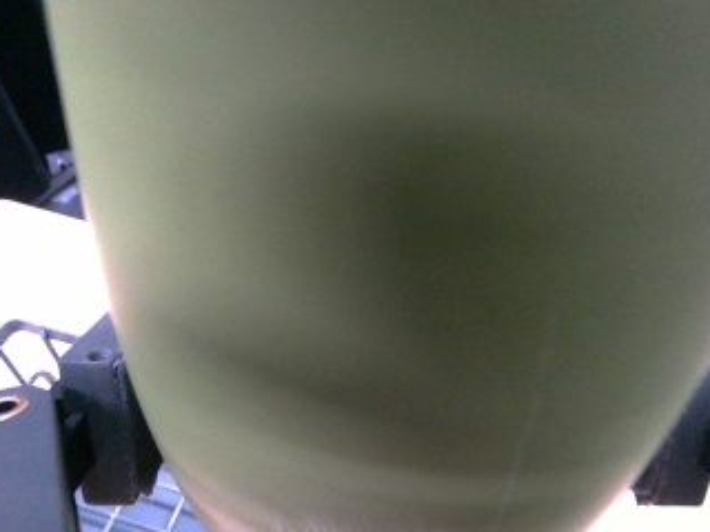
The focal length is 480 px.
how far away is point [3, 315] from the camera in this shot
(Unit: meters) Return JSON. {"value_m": 0.358}
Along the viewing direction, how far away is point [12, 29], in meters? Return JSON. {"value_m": 1.059}
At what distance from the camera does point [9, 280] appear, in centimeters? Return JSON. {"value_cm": 38.4}
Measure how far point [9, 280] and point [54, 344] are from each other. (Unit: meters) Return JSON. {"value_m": 0.207}
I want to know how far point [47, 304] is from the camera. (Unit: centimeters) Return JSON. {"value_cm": 36.8}
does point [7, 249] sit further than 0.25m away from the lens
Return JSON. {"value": true}
